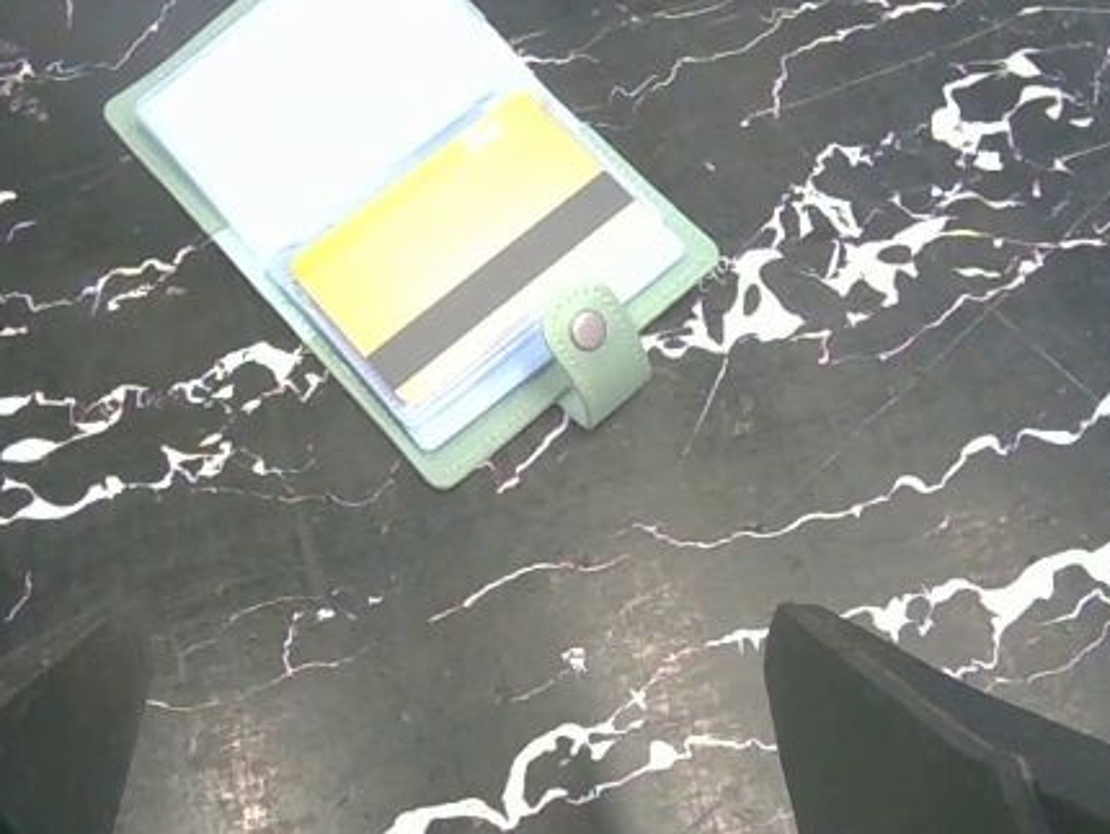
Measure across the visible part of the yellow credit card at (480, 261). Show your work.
True span ≈ 8.6 cm
Endpoints: (359, 355), (602, 168)
Apparent span = sqrt((602 - 359)^2 + (355 - 168)^2) = 307 px
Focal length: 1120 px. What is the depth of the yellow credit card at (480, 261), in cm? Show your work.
Depth = focal length * true span / apparent span = 1120 * 8.6 / 307 = 31.4 cm
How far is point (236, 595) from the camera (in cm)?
29.7
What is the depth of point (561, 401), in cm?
30.3
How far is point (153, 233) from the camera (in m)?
0.327
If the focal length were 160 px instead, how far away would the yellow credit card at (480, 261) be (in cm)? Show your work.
Depth = focal length * true span / apparent span = 160 * 8.6 / 307 = 4.5 cm
